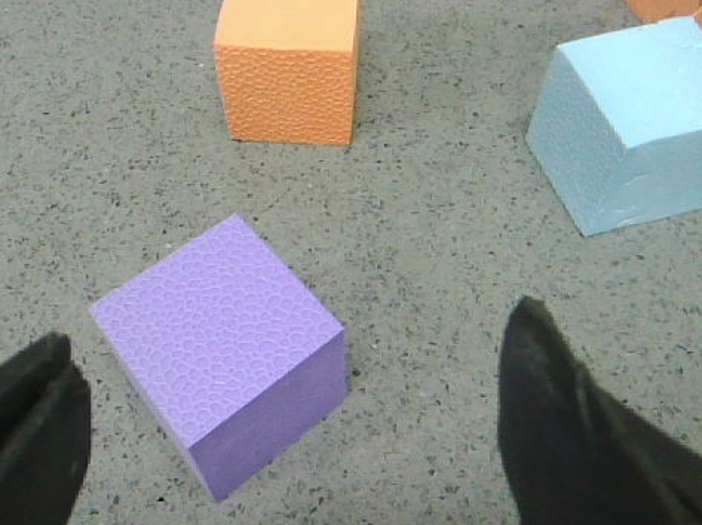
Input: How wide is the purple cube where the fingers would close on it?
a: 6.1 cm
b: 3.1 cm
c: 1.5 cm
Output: a
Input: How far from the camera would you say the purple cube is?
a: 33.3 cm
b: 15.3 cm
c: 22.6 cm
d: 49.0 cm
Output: c
